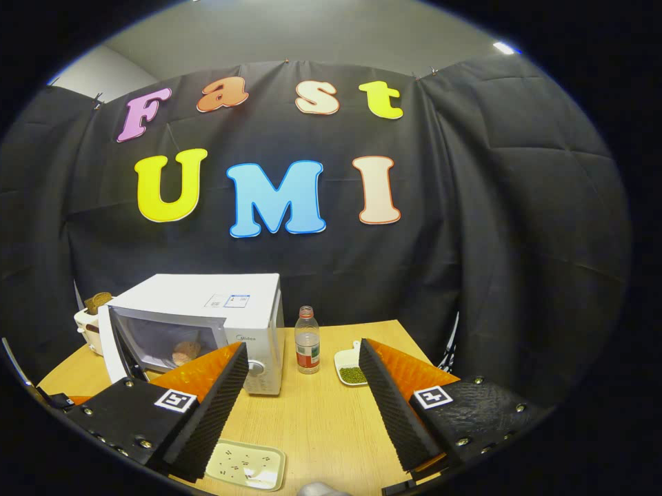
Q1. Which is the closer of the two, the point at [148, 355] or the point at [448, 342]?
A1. The point at [148, 355].

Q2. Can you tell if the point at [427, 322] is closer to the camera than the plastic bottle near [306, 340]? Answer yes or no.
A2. No.

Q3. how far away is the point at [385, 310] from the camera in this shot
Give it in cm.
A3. 85.6 cm.

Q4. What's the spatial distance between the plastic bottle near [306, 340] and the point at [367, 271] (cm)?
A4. 44.1 cm.

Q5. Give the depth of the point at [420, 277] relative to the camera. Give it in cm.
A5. 85.5 cm.

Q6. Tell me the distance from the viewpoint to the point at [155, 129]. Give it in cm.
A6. 57.4 cm.

